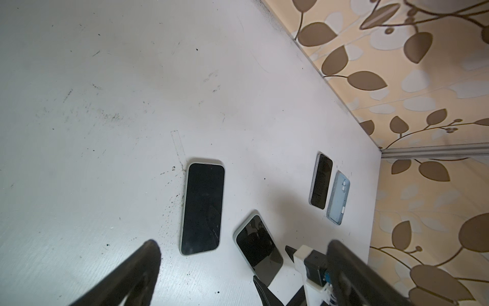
> The phone at <204, 191> width?
70 millimeters or so.
> Which is farther from the spot the photo was taken from, the light blue case or the phone at <204, 191>?
The light blue case.
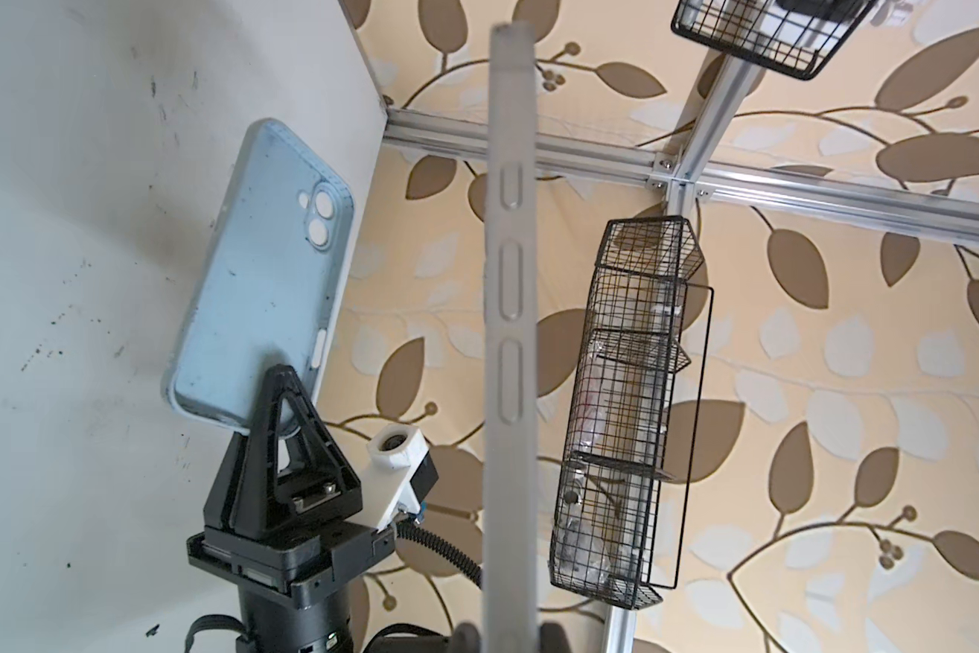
> The light blue case width?
75 millimeters or so.
